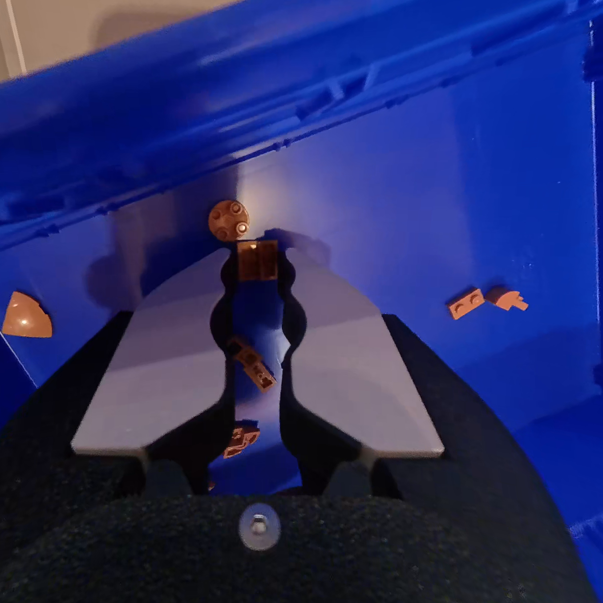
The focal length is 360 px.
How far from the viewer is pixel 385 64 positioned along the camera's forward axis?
0.201 ft

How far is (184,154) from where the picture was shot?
0.072 meters

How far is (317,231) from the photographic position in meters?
0.149

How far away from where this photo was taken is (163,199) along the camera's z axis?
0.420 ft

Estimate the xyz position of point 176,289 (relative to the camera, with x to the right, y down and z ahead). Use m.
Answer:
(-0.037, -0.004, 0.099)

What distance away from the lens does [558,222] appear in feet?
0.583

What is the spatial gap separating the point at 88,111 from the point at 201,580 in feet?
0.192

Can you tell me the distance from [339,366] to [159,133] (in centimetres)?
5.9

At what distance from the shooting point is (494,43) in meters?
0.083

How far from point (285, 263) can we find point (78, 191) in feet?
0.221

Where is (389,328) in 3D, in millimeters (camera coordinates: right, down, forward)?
(21, 6, 95)

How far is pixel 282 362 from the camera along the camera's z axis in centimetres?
16.6

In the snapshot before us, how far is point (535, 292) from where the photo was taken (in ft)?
0.619

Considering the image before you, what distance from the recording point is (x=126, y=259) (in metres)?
0.132

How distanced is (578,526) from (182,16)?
25.5 centimetres

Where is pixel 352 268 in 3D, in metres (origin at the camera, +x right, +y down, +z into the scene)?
(0.021, -0.016, 0.159)
